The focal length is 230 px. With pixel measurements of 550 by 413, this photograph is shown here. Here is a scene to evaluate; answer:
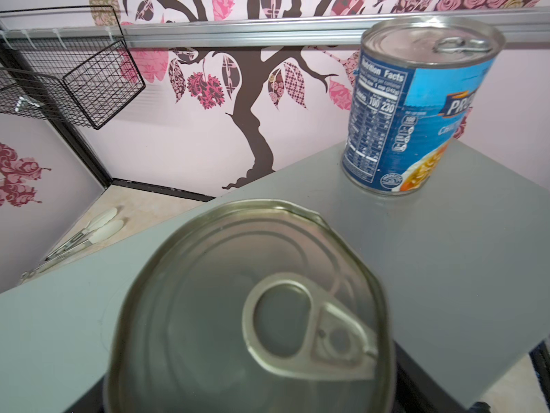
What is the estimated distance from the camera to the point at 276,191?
235 mm

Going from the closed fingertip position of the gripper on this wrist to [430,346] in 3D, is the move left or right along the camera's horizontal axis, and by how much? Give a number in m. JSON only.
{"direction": "right", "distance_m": 0.101}

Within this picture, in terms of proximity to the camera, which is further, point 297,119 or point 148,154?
point 148,154

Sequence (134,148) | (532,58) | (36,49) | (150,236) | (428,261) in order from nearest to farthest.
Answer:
(428,261), (150,236), (532,58), (36,49), (134,148)

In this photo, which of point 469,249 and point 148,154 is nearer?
point 469,249

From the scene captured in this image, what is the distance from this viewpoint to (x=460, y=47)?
0.492 feet

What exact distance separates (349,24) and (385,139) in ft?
0.799

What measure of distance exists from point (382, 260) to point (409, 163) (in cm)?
7.6

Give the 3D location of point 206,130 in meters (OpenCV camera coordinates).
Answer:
(-0.175, -0.180, 0.565)

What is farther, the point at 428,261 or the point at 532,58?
the point at 532,58

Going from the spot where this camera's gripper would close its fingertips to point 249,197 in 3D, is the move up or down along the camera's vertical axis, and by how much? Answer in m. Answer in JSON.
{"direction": "up", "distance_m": 0.055}

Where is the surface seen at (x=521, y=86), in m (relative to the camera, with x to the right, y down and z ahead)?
(0.374, -0.170, 0.363)

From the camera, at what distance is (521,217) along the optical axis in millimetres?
200

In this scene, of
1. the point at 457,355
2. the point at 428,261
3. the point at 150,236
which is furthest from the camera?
the point at 150,236

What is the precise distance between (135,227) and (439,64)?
730 mm

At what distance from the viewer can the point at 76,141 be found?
2.223 feet

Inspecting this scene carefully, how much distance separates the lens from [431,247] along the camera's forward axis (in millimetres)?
190

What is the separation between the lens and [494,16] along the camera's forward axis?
0.955 feet

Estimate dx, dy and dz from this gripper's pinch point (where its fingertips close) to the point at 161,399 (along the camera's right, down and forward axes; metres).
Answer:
(-0.030, 0.011, -0.022)

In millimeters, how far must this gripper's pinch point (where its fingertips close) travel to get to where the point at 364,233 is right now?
134

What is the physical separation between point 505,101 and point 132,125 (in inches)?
31.28

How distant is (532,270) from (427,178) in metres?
0.090

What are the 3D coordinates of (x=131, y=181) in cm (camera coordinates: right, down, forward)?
(-51.0, -8.3, 78.9)

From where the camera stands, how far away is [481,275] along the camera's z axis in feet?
0.573

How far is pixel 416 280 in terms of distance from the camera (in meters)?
0.175

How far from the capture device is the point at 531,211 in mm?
203

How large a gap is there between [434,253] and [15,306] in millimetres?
330
